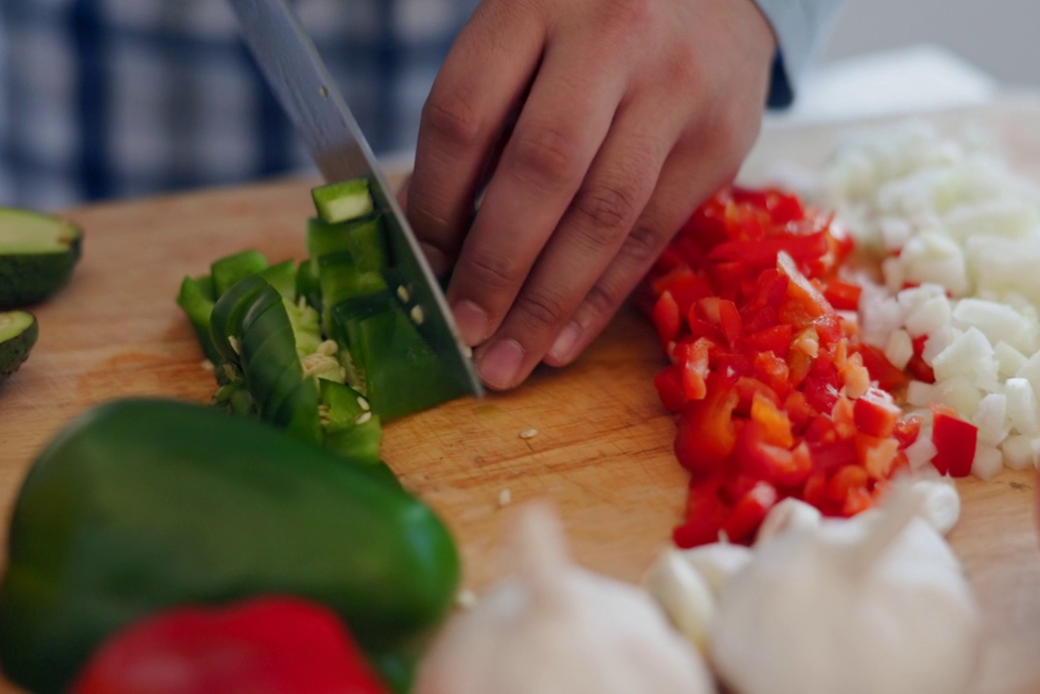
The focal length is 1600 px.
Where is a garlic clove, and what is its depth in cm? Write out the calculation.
Pixel: (681, 594)
Edges: (658, 552), (704, 651)
Size in pixels = √((704 - 658)² + (651 - 552)²) = 109 px
Real size ≈ 2.5 cm
Depth = focal length · real size / size in pixels = 1600 · 2.5 / 109 = 36.7 cm
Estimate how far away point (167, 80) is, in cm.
61.0
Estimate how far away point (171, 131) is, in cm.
62.3
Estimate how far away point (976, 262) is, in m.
0.510
